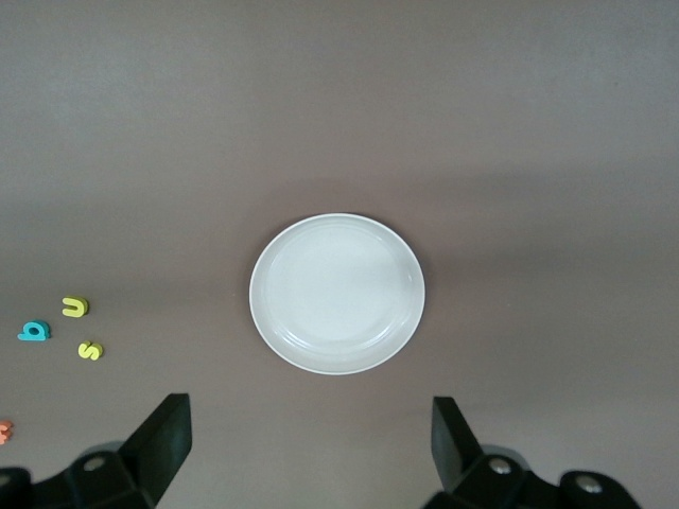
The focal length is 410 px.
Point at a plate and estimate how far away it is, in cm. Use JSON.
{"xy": [337, 281], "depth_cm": 47.8}
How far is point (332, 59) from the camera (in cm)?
41.0
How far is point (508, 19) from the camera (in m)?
0.403
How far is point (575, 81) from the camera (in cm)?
42.2
